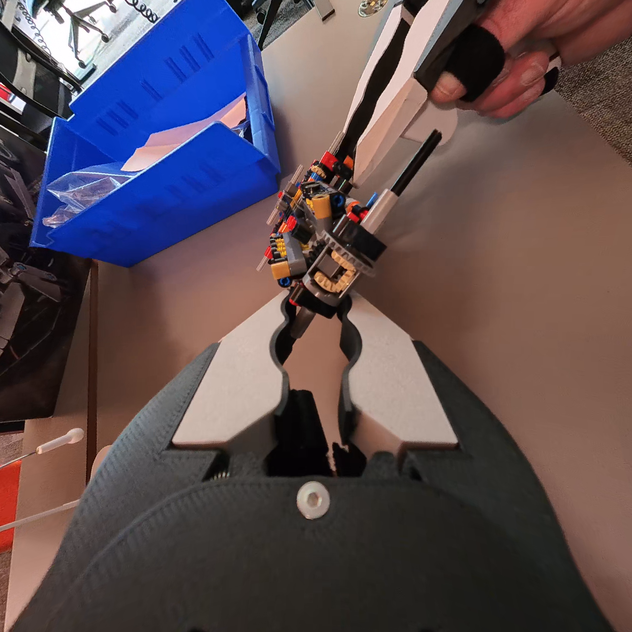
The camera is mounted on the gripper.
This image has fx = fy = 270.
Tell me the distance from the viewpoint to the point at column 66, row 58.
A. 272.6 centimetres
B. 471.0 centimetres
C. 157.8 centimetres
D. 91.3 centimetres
A
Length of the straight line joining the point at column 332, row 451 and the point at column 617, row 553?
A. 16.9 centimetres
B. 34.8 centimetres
A
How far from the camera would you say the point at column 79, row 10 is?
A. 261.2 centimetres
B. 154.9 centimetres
A
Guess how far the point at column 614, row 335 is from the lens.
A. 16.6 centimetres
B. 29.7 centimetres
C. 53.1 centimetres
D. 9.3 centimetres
A
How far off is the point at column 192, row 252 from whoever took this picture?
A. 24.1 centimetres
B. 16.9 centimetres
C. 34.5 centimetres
C
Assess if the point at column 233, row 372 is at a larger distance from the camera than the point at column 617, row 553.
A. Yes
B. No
B
